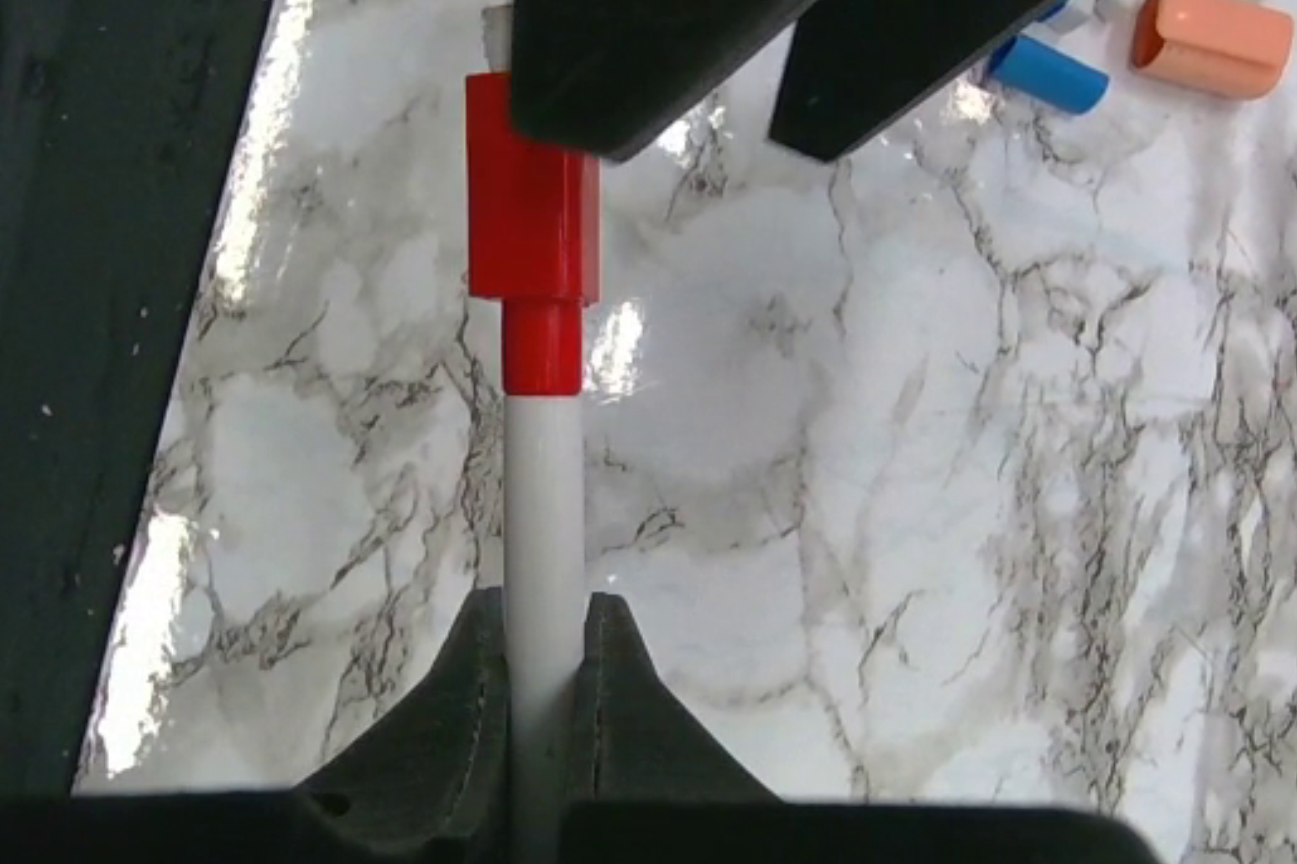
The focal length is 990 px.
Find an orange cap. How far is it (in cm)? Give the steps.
Location: (1215, 34)
Edge pixels: (1137, 24), (1289, 62)
Size in pixels = √((1289 - 1137)² + (62 - 24)²) = 157 px
Physical size ≈ 4.2 cm
Depth = focal length × physical size / size in pixels = 990 × 4.2 / 157 = 26.5 cm
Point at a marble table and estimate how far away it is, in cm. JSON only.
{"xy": [844, 532], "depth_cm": 26.5}
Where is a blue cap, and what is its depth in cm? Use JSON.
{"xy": [1046, 69], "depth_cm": 26.0}
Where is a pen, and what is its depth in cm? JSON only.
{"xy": [545, 510], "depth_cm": 10.7}
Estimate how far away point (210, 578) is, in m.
0.236
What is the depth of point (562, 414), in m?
0.107
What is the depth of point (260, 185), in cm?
23.5
